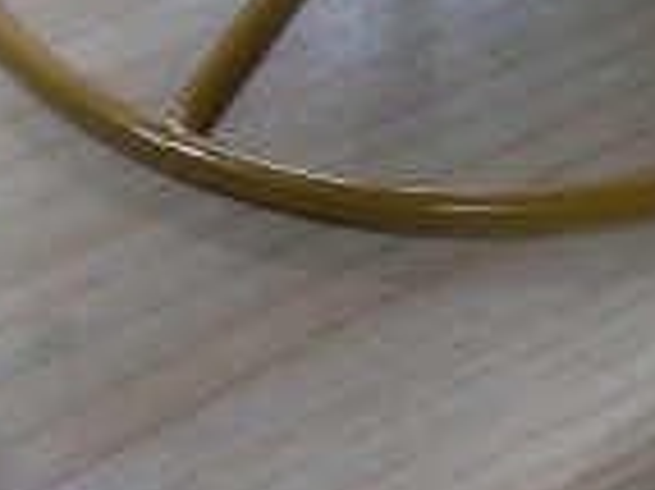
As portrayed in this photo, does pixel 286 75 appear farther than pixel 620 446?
Yes

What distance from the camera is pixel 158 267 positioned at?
11.5 centimetres

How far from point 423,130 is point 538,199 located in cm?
1.8

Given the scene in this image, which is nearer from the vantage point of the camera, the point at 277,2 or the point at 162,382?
the point at 162,382

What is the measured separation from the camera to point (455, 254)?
11.8cm

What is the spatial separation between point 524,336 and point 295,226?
2.9 cm

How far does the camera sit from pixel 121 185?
0.397ft

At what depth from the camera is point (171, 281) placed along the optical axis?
11.4cm

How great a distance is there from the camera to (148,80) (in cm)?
12.9

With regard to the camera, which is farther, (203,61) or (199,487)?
(203,61)

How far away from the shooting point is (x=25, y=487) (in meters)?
0.101

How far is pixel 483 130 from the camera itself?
0.417 feet

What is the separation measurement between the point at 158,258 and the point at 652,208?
5.8cm

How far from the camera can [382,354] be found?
4.34 inches

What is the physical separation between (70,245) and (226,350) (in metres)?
0.023

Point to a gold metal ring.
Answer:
(469, 208)

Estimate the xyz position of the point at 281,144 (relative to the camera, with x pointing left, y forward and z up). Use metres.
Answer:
(0.006, 0.125, 0.012)

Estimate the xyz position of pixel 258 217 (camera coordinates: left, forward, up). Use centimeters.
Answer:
(0.8, 11.9, 0.3)
